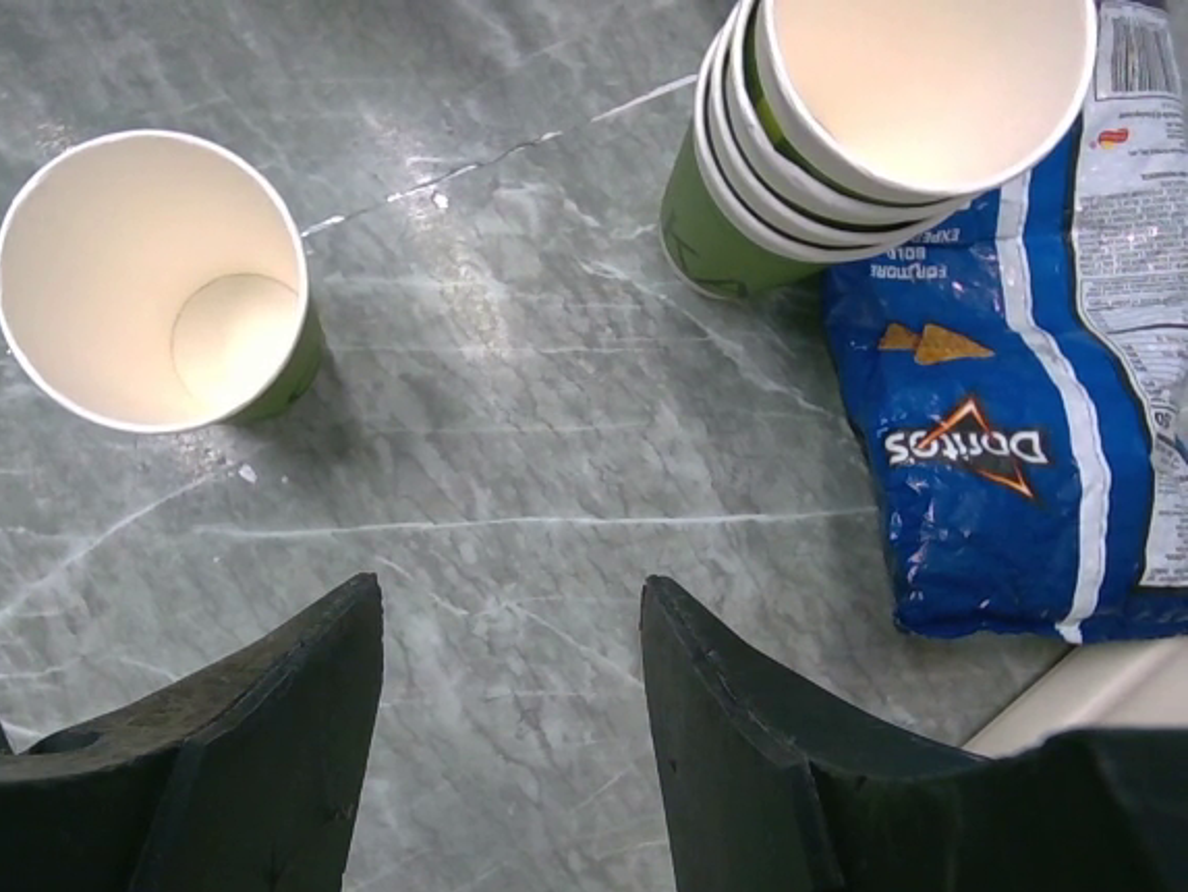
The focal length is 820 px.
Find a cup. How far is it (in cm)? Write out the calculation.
Pixel: (913, 102)
Opposite edges: (766, 102), (1083, 102)
Size in pixels = 1083 − 766 = 317 px
True size ≈ 8.2 cm
Depth = focal length × true size / size in pixels = 820 × 8.2 / 317 = 21.2 cm
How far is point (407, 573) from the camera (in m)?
0.349
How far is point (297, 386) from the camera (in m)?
0.302
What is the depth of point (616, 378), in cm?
35.8
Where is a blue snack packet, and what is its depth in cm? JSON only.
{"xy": [1010, 351], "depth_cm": 32.7}
